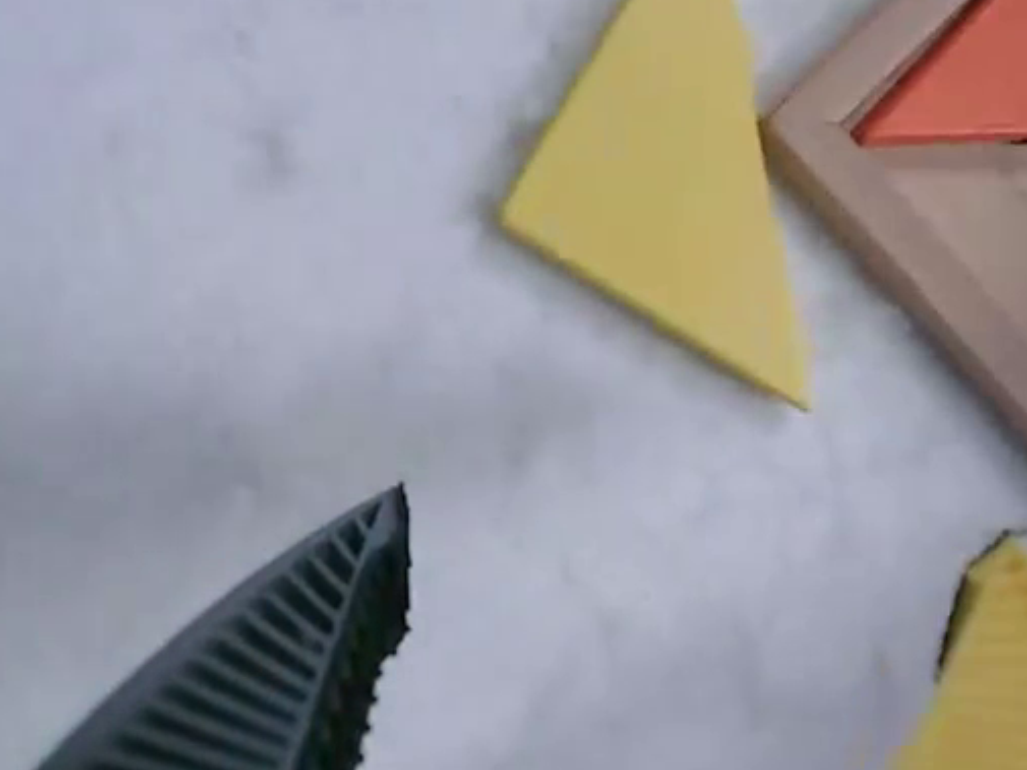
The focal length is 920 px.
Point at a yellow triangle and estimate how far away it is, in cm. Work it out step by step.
Pixel: (676, 171)
Edge pixels: (509, 185), (759, 140)
Apparent size = √((759 − 509)² + (185 − 140)²) = 254 px
True size ≈ 4.7 cm
Depth = focal length × true size / apparent size = 920 × 4.7 / 254 = 17.0 cm
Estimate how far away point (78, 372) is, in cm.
17.1
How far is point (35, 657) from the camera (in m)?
0.175
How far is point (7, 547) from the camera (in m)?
0.173
